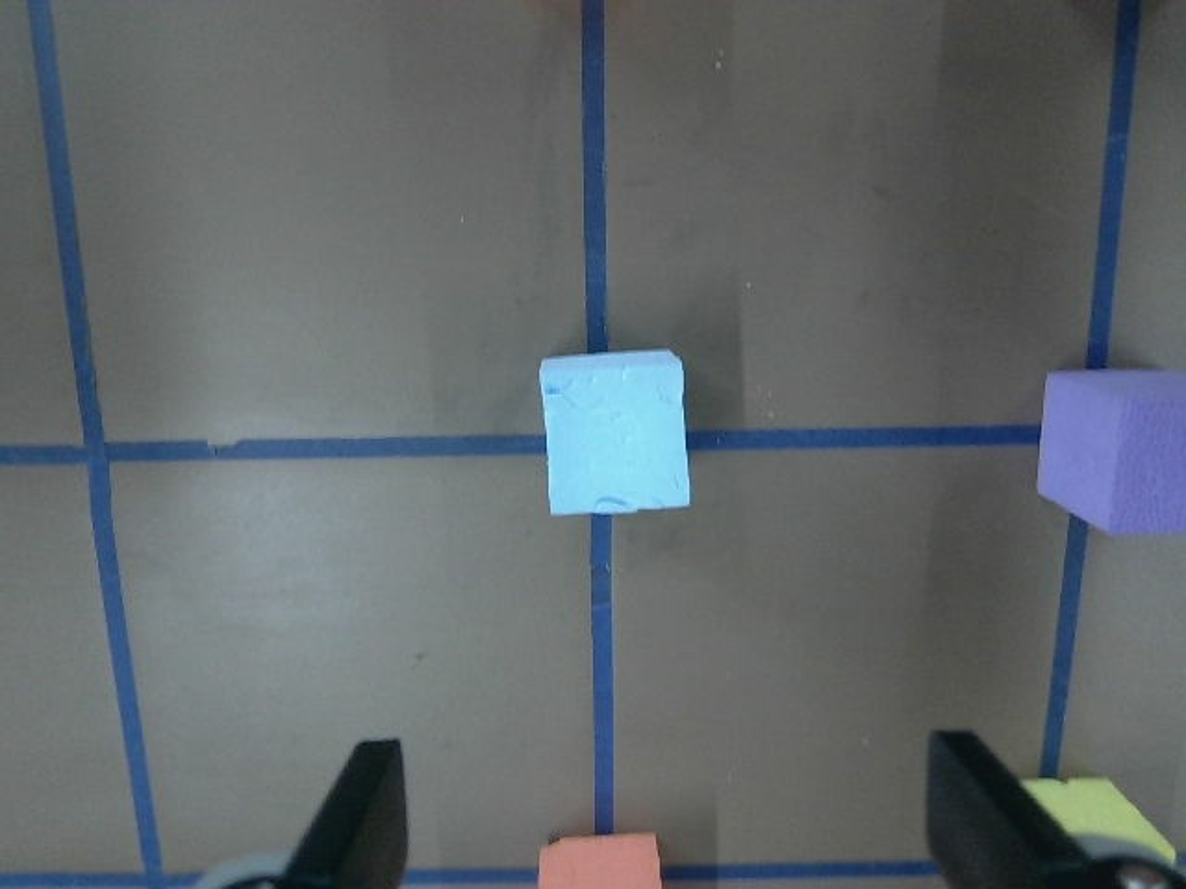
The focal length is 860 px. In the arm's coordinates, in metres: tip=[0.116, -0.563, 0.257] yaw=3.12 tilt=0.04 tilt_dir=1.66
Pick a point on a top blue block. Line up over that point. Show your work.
Top blue block: pixel (612, 402)
Going straight down, the gripper lands at: (624, 510)
Error right in the image ≈ -0.004 m
Error up in the image ≈ 0.046 m
Image right, in the arm's axes = (cos(yaw), sin(yaw)) = (cos(3.12), sin(3.12)) = (-1.000, 0.022)
Image up, in the arm's axes = (-sin(yaw), cos(yaw)) = (-0.022, -1.000)
Move = error right × image right + error up × image up = -0.004 × (-1.000, 0.022) + 0.046 × (-0.022, -1.000) = (0.003, -0.046) m
Goal = tip + move = (0.116, -0.563) + (0.003, -0.046) = (0.119, -0.609) m
Distance to move = √(0.003² + (-0.046)²) = 0.046 m
Lined up before moving (within 0.02 m)? 0.046 ≥ 0.02, so no
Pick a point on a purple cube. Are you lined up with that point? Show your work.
Purple cube: pixel (1114, 425)
Going straight down, the gripper lands at: (624, 510)
Error right in the image ≈ 0.203 m
Error up in the image ≈ 0.031 m
Image right, in the arm's axes = (cos(yaw), sin(yaw)) = (cos(3.12), sin(3.12)) = (-1.000, 0.022)
Image up, in the arm's axes = (-sin(yaw), cos(yaw)) = (-0.022, -1.000)
Move = error right × image right + error up × image up = 0.203 × (-1.000, 0.022) + 0.031 × (-0.022, -1.000) = (-0.204, -0.027) m
Goal = tip + move = (0.116, -0.563) + (-0.204, -0.027) = (-0.088, -0.590) m
Distance to move = √((-0.204)² + (-0.027)²) = 0.206 m
Lined up (within 0.02 m)? 0.206 ≥ 0.02, so no
